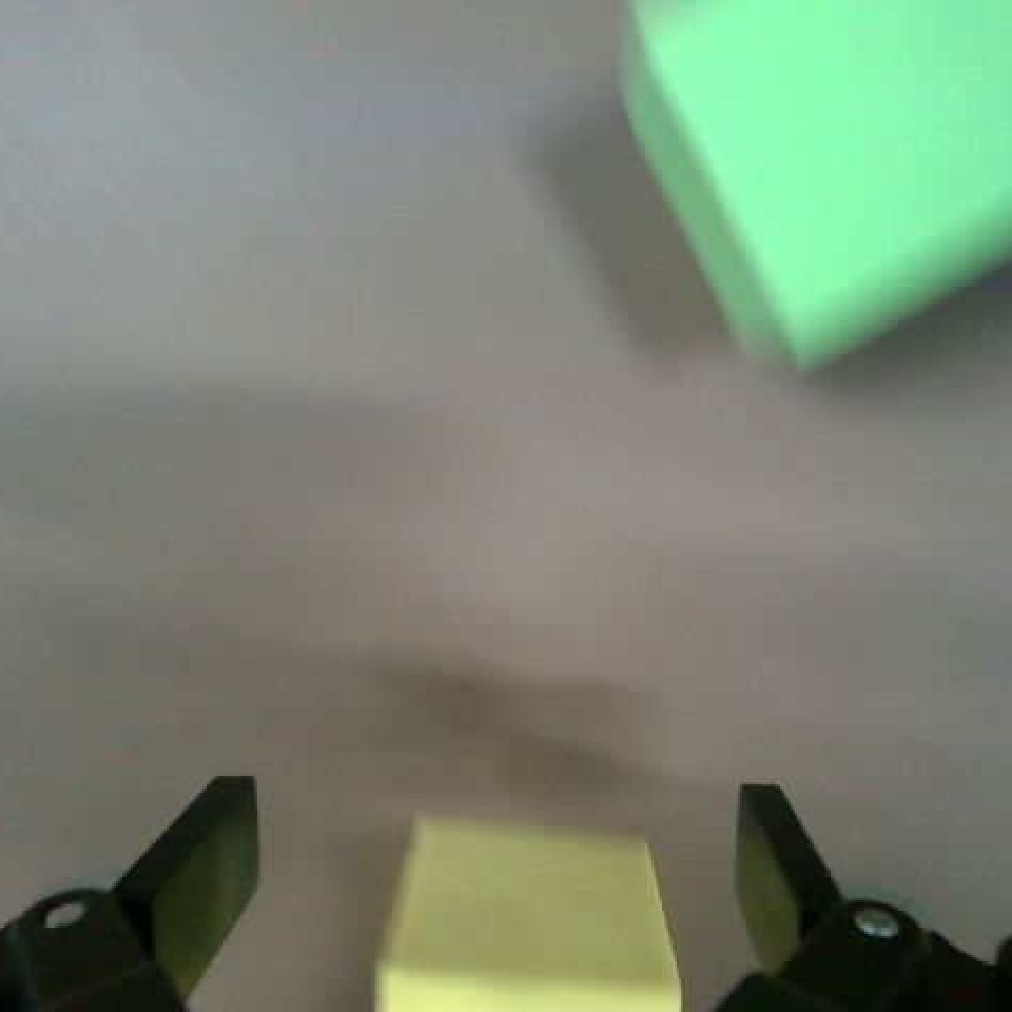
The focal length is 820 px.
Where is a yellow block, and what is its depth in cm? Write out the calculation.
Pixel: (528, 920)
Edges: (391, 913), (665, 913)
Span in the image = 665 − 391 = 274 px
Real span ≈ 6.3 cm
Distance = focal length × real span / span in the image = 820 × 6.3 / 274 = 18.9 cm
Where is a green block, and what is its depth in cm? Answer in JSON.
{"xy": [861, 159], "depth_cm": 13.2}
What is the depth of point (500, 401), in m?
0.20
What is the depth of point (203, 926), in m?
0.13
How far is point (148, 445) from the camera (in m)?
0.20
